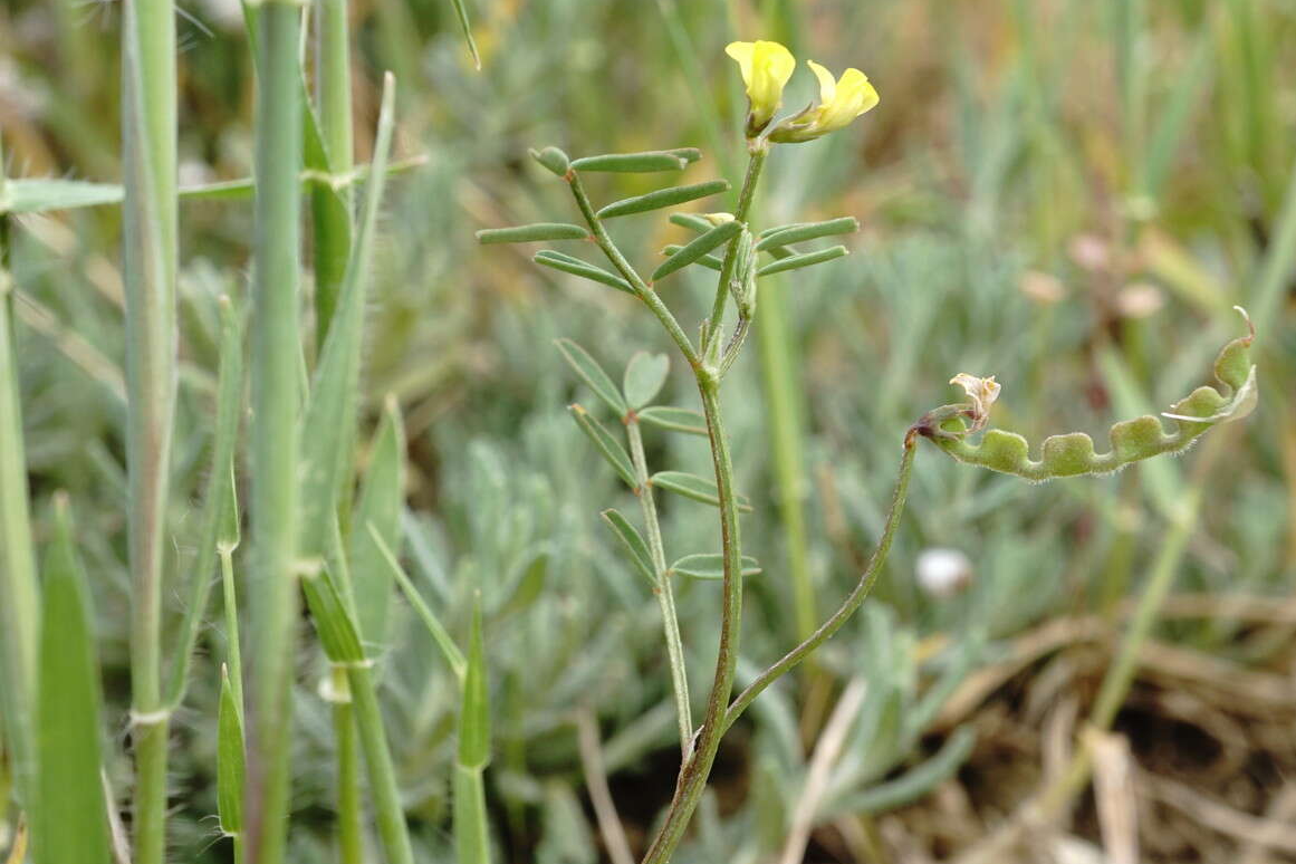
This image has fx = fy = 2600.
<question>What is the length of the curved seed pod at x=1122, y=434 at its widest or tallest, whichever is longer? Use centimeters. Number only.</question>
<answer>2.4</answer>
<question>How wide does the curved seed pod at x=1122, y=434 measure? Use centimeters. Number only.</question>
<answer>0.3</answer>
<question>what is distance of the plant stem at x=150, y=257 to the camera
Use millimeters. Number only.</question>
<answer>191</answer>
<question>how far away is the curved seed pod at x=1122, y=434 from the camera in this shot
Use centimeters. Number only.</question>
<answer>20.1</answer>
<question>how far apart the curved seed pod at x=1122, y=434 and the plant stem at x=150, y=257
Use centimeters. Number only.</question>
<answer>7.5</answer>
